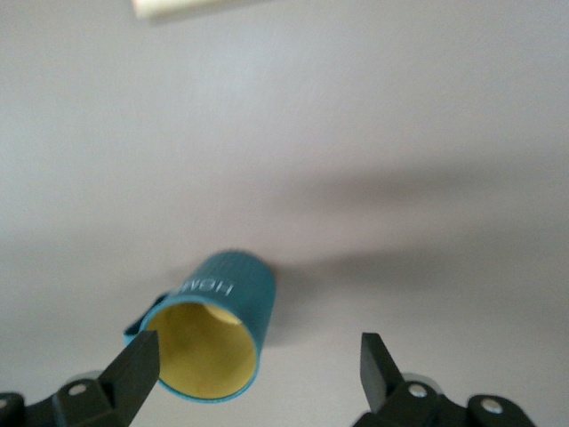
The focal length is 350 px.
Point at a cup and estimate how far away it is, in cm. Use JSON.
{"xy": [206, 355], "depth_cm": 26.7}
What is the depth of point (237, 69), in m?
0.27
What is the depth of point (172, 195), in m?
0.30
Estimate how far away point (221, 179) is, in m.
0.29
